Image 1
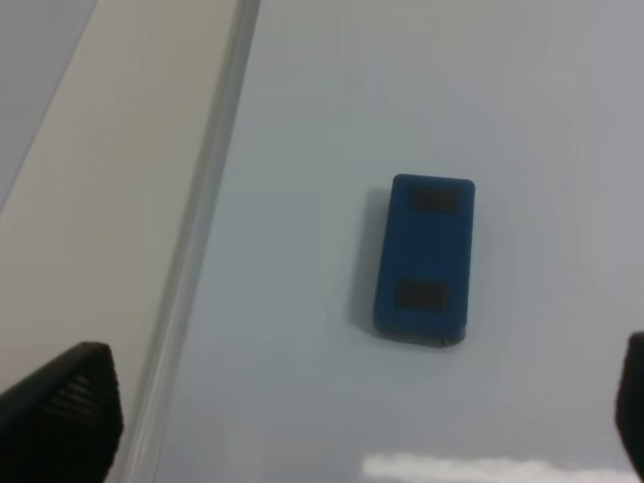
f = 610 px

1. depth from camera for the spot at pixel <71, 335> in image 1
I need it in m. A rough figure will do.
Estimated at 0.39 m.
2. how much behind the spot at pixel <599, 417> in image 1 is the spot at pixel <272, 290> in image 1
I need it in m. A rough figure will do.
Roughly 0.06 m farther from the camera.
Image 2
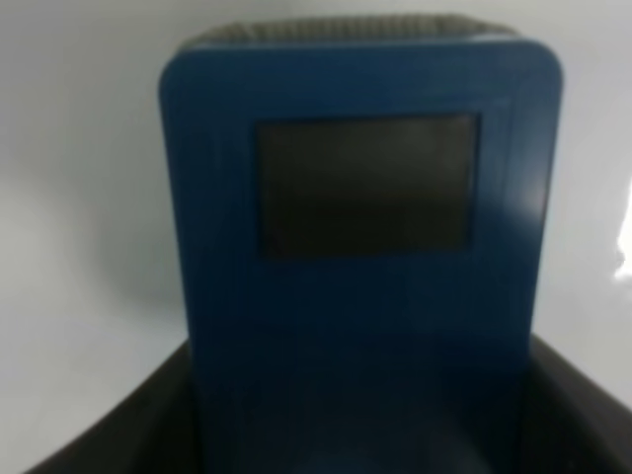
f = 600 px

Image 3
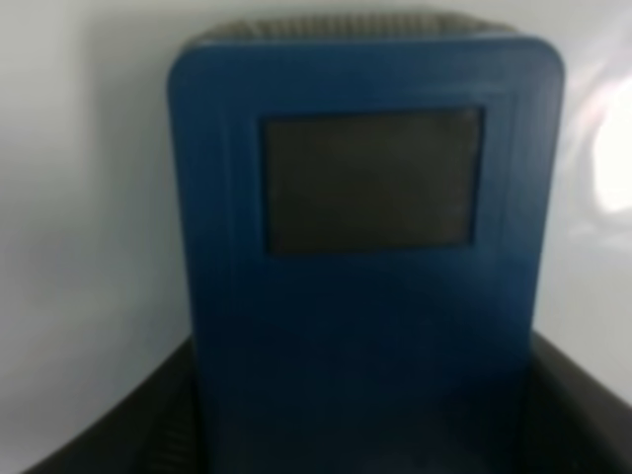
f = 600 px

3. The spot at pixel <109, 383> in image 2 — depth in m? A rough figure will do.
That's 0.20 m.
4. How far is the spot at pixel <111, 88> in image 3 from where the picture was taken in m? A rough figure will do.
Roughly 0.13 m.
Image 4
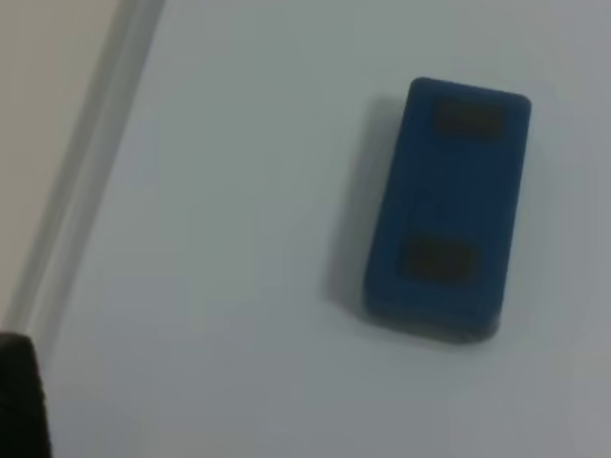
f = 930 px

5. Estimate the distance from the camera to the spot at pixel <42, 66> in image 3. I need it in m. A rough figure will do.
It's roughly 0.12 m from the lens.
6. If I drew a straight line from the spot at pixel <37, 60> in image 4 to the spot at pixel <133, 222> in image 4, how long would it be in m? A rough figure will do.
Approximately 0.10 m.
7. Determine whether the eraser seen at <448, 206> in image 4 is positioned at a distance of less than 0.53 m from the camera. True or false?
True.
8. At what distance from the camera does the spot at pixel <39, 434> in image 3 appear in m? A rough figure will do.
0.15 m.
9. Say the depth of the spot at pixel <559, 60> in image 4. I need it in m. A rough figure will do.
I'd estimate 0.41 m.
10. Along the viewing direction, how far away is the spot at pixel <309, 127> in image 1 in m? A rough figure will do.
The depth is 0.45 m.
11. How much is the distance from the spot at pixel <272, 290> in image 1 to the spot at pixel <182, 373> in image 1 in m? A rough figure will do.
Somewhere around 0.08 m.
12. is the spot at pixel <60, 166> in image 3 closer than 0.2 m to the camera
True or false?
True.
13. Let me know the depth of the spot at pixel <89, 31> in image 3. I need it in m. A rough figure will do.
Roughly 0.12 m.
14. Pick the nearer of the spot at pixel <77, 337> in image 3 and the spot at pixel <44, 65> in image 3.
the spot at pixel <44, 65> in image 3
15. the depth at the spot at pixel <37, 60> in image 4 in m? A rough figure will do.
The spot at pixel <37, 60> in image 4 sits about 0.44 m away.
